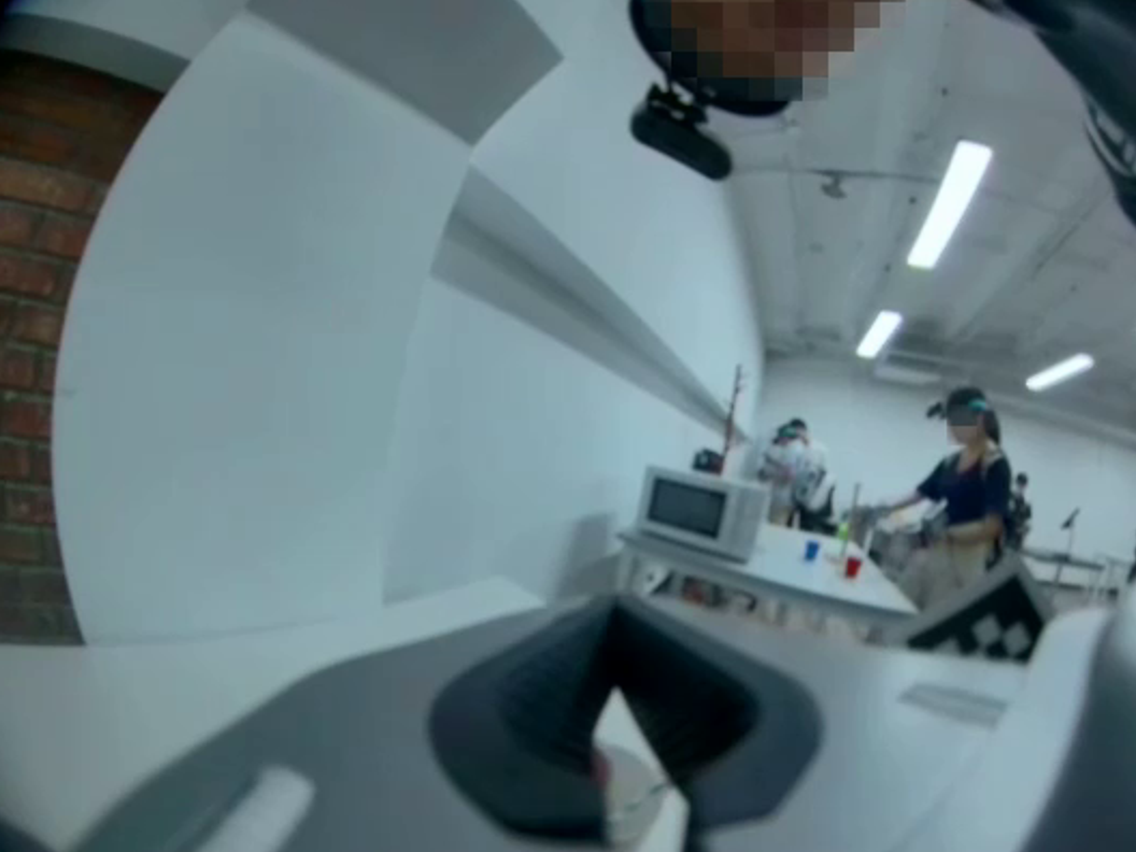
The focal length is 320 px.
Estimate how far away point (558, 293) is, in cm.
85.4
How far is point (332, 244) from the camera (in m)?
0.267
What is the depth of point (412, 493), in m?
0.587
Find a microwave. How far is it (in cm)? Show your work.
Position in the image: (689, 506)
Endpoints: (641, 498), (760, 524)
Apparent size = √((760 − 641)² + (524 − 498)²) = 122 px
Actual size ≈ 40.4 cm
Distance = focal length × actual size / apparent size = 320 × 40.4 / 122 = 106.0 cm
